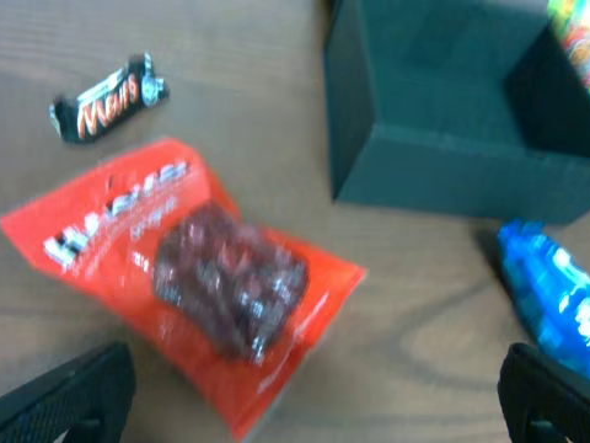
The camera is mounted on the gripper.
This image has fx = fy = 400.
With image rows numbered from the top starting at zero, is the row number of the small sweet near (132, 91) larger than that of the red snack packet near (230, 293)? Answer in JSON.
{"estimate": "no"}
Which vertical edge of the frame is not the closest one to the small sweet near (132, 91), right or left? Answer in JSON.
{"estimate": "right"}
If the image were flipped top-to-bottom, would the red snack packet near (230, 293) lie to the left or right of the small sweet near (132, 91)? Answer in JSON.
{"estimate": "right"}
